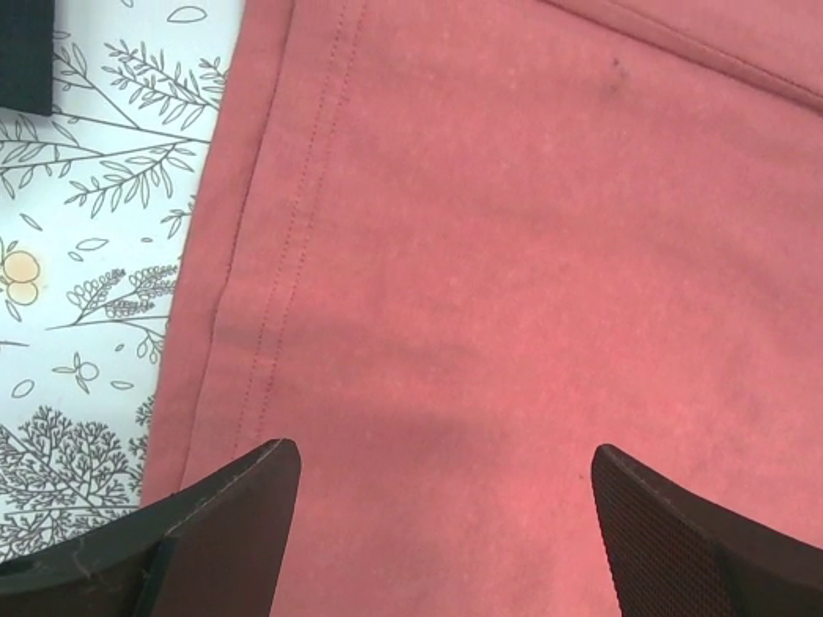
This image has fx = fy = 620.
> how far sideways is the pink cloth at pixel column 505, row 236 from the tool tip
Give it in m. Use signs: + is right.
+0.021
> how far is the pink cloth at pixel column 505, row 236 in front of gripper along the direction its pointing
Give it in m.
0.090
